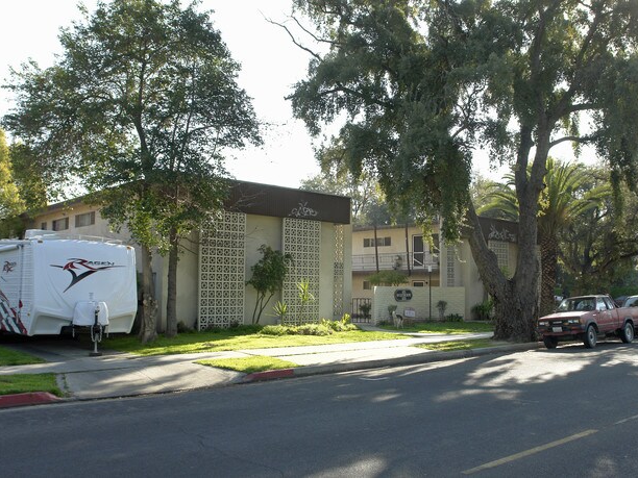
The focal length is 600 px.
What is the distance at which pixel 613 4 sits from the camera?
21719mm

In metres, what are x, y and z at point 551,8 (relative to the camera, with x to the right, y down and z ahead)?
(7.98, -7.89, 20.48)

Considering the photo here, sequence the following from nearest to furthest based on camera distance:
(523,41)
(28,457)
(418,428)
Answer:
(28,457) < (418,428) < (523,41)

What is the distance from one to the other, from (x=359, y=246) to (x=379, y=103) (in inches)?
1001

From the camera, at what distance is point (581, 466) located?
609 cm

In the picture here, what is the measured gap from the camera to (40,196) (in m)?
18.3

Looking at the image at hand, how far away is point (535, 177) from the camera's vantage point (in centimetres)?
2141

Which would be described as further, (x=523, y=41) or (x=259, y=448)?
(x=523, y=41)

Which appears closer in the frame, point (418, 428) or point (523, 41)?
point (418, 428)

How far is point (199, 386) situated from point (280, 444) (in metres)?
5.01

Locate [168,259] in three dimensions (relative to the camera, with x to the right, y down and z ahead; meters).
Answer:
(-5.48, 0.76, 21.75)

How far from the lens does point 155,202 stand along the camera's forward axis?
16984mm

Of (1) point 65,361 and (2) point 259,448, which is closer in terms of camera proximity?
(2) point 259,448

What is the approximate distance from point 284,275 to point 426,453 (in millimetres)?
17541

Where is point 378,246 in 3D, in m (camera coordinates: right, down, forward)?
(4.47, 0.55, 44.62)

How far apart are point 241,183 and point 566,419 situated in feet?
55.8

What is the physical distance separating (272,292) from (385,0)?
1173cm

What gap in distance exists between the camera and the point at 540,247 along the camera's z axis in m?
30.0

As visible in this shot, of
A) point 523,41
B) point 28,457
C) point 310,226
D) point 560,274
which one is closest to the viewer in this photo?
point 28,457

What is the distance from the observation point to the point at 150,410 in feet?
30.2

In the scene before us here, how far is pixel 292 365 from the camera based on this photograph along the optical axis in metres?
13.9

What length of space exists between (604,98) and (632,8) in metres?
3.93

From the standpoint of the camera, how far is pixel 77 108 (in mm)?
16891
